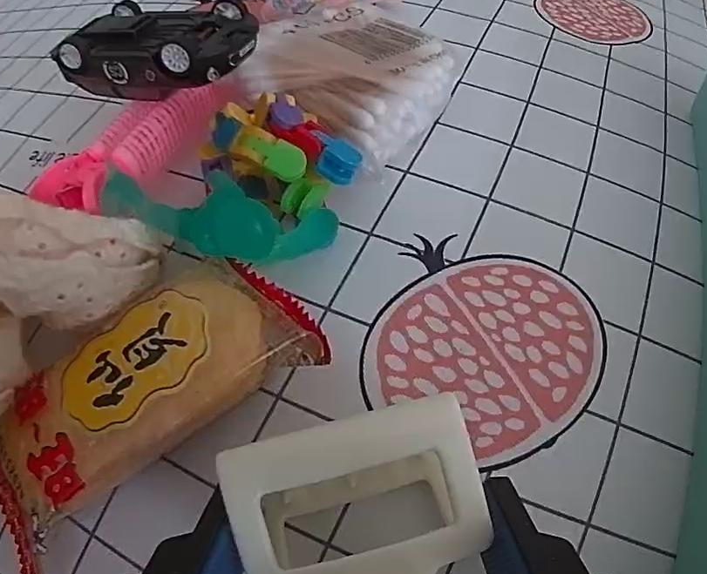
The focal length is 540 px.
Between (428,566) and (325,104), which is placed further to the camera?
(325,104)

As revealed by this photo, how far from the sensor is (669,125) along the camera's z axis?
0.196 meters

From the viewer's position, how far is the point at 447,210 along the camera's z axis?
0.558 ft

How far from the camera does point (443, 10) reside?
24.2 cm

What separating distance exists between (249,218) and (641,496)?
124 millimetres

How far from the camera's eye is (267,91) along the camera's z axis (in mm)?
165

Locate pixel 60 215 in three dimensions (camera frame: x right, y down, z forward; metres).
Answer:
(-0.072, -0.019, 0.119)

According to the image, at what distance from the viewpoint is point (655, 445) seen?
0.414ft

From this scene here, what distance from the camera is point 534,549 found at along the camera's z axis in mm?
82

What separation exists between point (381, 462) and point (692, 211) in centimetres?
15.4

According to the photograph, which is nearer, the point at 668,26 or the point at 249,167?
the point at 249,167

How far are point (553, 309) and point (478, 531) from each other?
0.249 ft

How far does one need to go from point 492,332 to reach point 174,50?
0.125 metres

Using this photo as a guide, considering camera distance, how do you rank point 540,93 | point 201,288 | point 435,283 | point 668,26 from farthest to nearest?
point 668,26 → point 540,93 → point 435,283 → point 201,288

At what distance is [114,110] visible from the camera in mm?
209

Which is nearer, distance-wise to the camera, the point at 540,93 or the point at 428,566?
the point at 428,566

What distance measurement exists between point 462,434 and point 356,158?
0.272ft

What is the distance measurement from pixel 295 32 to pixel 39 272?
123 millimetres

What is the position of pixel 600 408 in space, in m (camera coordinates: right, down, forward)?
(0.067, 0.032, 0.133)

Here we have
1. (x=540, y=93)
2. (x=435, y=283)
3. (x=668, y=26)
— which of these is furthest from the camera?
(x=668, y=26)

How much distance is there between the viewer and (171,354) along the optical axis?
0.119m

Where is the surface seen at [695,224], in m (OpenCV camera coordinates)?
(0.124, -0.026, 0.167)

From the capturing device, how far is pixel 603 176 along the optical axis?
0.178m
